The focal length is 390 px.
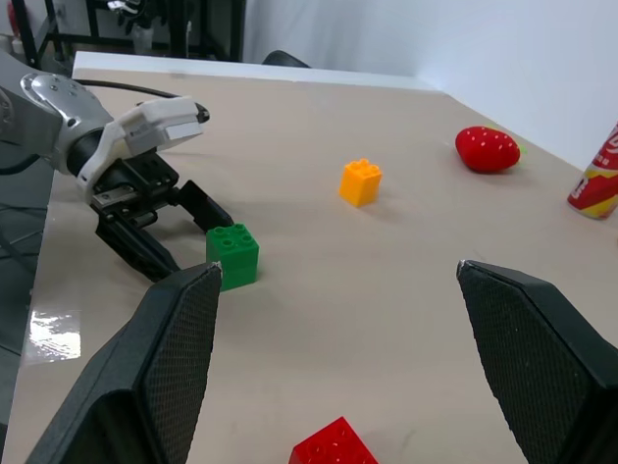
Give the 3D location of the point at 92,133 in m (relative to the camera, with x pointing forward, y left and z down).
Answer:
(0.280, 0.158, -0.072)

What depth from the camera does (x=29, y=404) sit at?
0.20 m

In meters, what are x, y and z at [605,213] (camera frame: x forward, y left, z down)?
(0.520, -0.398, -0.025)

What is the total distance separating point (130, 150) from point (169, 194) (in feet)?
0.17

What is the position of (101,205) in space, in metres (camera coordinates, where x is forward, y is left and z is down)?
(0.264, 0.142, -0.018)

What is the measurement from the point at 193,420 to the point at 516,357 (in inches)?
2.57

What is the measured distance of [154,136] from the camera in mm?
256

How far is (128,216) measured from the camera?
277 mm

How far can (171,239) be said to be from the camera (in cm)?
32.3

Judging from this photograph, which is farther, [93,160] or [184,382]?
[93,160]

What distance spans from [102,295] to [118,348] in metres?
0.23

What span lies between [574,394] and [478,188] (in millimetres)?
503

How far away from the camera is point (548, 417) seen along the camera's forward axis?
67 millimetres

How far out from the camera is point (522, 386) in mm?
74

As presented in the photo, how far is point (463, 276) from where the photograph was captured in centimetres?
10.1

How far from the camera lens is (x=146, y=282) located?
0.926ft

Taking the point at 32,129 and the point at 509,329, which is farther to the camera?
the point at 32,129

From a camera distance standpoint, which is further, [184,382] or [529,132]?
[529,132]

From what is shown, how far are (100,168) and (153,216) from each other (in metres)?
0.05

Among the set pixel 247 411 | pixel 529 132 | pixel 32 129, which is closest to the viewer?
pixel 247 411

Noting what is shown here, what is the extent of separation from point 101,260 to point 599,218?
0.59m

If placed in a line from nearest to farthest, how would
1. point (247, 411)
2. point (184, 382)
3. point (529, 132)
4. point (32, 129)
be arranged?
point (184, 382) → point (247, 411) → point (32, 129) → point (529, 132)

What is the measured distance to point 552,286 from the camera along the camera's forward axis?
2.98 inches
